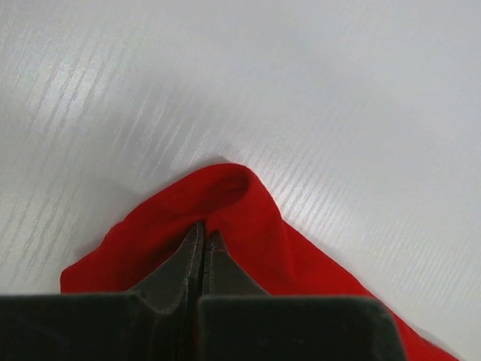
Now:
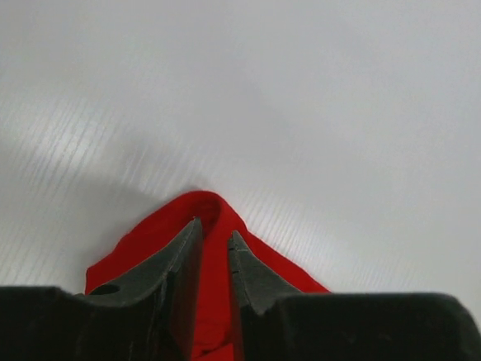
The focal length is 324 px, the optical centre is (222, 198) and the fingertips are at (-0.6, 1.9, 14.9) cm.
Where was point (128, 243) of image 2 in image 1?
[120, 238]
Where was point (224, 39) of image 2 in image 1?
out of view
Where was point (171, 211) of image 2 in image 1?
[183, 192]
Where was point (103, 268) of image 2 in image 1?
[85, 272]
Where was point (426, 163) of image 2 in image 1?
out of view
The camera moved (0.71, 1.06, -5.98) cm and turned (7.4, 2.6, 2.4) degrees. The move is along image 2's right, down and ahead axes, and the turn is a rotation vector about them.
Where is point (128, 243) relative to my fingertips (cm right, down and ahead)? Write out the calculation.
In image 1: (120, 238)
Lens distortion: small
Without the rotation = (120, 238) rotated by (-7.4, -2.6, -2.4) degrees = (103, 287)
Shift in y = 287 - 243 = 44 px
Pixels from centre = 287 - 198 = 89 px
Depth = (focal length * move down - pixels from centre * move ahead) / shift = (324 * 1.06 - 89 * (-5.98)) / 44 = (343.44 - (-532.22)) / 44 = 875.66 / 44 = 19.9 cm
Right of the camera = (x - centre x) * depth / focal length = (128 - 222) * 19.9 / 324 = -5.8 cm
Down from the camera = (y - centre y) * depth / focal length = (243 - 198) * 19.9 / 324 = 2.8 cm
From the fingertips = (right, down, depth) - fingertips = (-5.8, 2.8, 19.9) - (-0.6, 1.9, 14.9) = (-5.2, 0.9, 5.0) cm
If I closed now, would that point be between the fingertips? no
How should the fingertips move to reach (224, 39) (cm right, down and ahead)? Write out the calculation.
In image 1: out of view, so can't triangulate
Depth ~ 20.8 cm
Right of the camera = (x - centre x) * depth / focal length = (224 - 222) * 20.8 / 324 = 0.1 cm
Down from the camera = (y - centre y) * depth / focal length = (39 - 198) * 20.8 / 324 = -10.2 cm
From the fingertips = (right, down, depth) - fingertips = (0.1, -10.2, 20.8) - (-0.6, 1.9, 14.9) = (0.7, -12.1, 5.9) cm
If I closed now, would that point be between the fingertips? no
